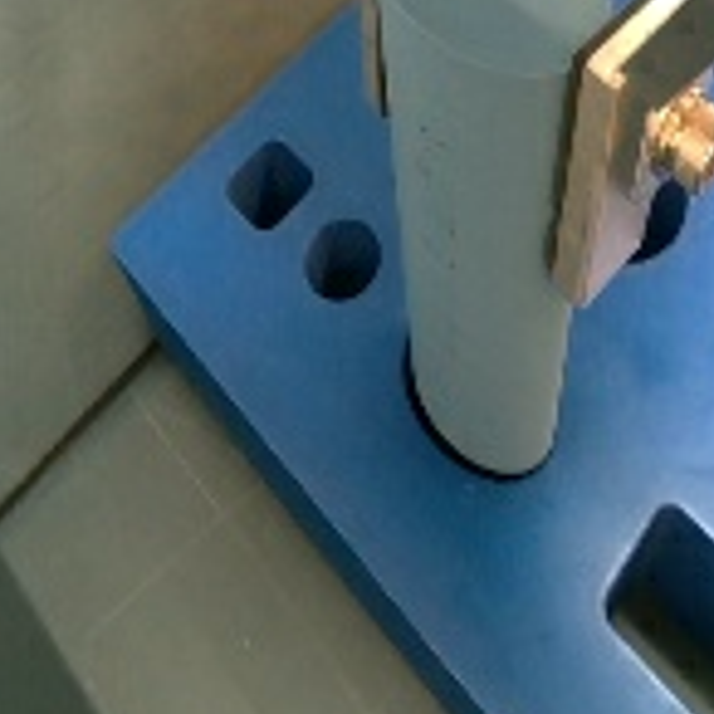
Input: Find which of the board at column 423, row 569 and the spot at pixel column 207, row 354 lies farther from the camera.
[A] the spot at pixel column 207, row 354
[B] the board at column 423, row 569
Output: A
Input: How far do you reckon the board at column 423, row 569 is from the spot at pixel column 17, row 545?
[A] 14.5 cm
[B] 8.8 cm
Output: A
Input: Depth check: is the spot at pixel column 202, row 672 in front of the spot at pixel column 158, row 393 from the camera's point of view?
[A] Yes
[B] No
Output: A
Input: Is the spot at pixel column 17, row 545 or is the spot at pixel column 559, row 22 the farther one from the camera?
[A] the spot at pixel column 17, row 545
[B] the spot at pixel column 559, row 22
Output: A
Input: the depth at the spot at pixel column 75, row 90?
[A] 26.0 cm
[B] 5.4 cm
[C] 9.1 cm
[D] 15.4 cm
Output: A
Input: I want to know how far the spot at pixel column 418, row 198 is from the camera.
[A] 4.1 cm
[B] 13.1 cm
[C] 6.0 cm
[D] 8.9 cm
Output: B
